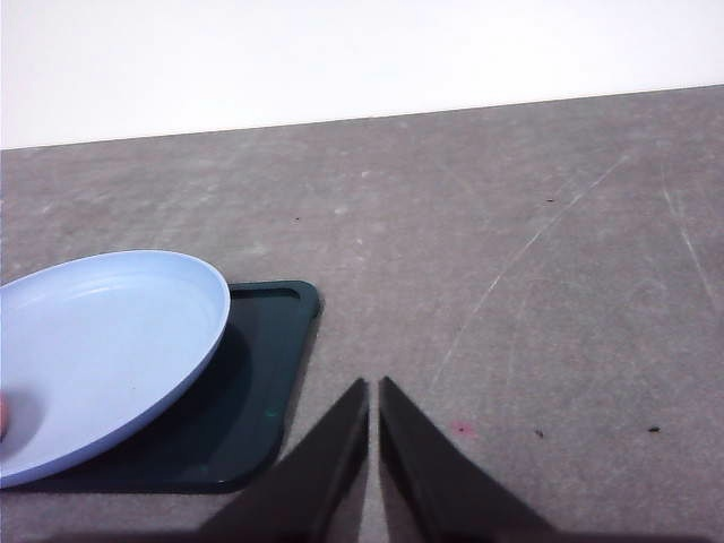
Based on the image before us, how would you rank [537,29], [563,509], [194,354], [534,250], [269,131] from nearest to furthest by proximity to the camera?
[563,509] < [194,354] < [534,250] < [537,29] < [269,131]

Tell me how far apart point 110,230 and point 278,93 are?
30.4cm

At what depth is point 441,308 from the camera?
337 millimetres

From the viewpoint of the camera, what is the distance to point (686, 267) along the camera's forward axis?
1.133 ft

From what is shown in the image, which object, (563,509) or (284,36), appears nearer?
(563,509)

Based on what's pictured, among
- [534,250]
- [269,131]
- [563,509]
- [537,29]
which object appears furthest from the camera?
[269,131]

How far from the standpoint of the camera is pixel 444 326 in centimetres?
32.1

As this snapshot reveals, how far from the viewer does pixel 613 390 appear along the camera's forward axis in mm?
265

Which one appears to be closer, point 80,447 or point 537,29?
point 80,447

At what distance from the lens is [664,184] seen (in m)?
0.45

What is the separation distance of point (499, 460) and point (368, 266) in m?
0.19

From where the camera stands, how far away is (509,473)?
233 mm

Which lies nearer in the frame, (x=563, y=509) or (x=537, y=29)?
(x=563, y=509)

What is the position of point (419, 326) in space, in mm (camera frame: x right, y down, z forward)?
(30, 36, 324)

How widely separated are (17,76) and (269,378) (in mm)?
657

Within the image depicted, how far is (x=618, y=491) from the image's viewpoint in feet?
0.72

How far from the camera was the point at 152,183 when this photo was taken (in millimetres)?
577

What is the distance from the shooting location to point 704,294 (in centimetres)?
32.0

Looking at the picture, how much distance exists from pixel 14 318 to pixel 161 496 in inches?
7.65

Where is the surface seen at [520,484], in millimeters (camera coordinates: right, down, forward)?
(66, 95, 227)

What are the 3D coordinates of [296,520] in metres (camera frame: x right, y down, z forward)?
(-0.010, 0.033, 0.067)

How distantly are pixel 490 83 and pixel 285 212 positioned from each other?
0.35 meters
